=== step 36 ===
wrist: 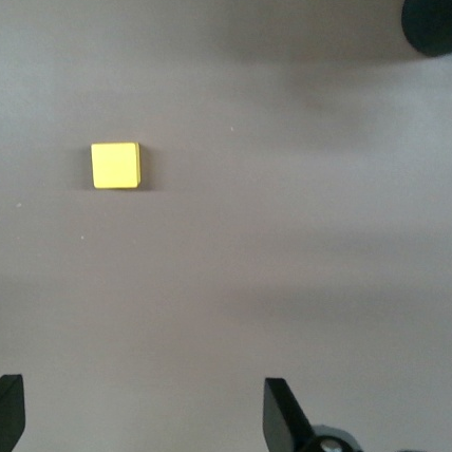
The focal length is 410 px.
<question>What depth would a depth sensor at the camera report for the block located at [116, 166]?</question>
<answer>462 mm</answer>
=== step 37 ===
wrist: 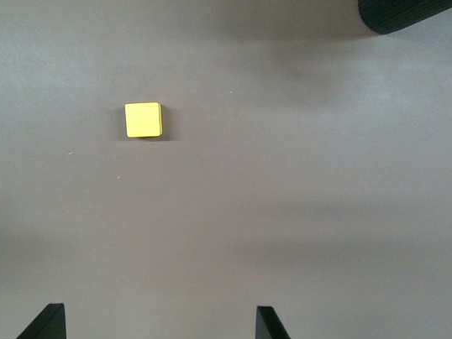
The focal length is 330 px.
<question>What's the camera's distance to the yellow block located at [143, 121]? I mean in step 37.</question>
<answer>487 mm</answer>
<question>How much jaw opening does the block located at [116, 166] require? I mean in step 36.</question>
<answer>57 mm</answer>
